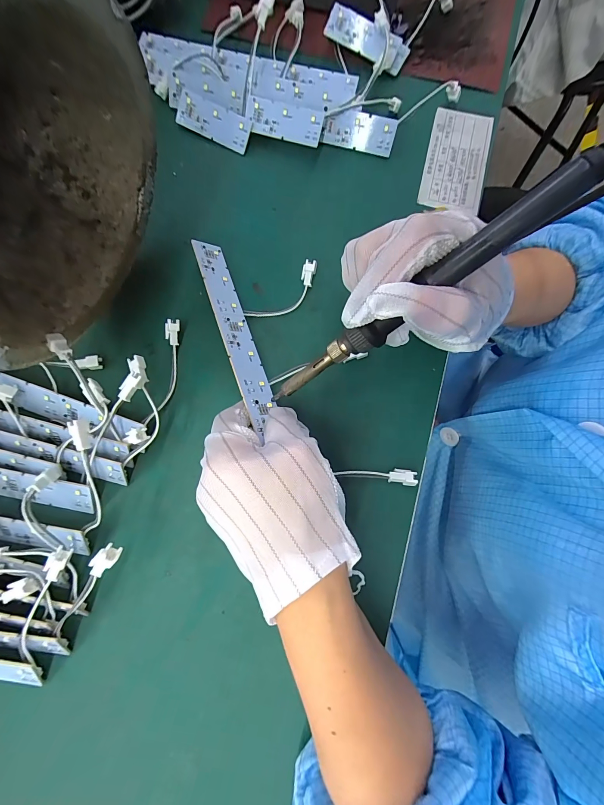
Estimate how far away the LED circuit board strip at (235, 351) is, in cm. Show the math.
Opposite edges: (195, 240), (263, 439)
Physical size ~ 15.1 cm
Size in pixels = sqrt((263 - 195)**2 + (439 - 240)**2) = 210 px
Focal length ~ 320 px
Depth = focal length * physical size / size in pixels = 320 * 15.1 / 210 = 23.0 cm
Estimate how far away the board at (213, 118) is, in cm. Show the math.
Opposite edges: (178, 105), (249, 138)
Physical size ~ 6.7 cm
Size in pixels = sqrt((249 - 178)**2 + (138 - 105)**2) = 78 px
Depth = focal length * physical size / size in pixels = 320 * 6.7 / 78 = 27.5 cm
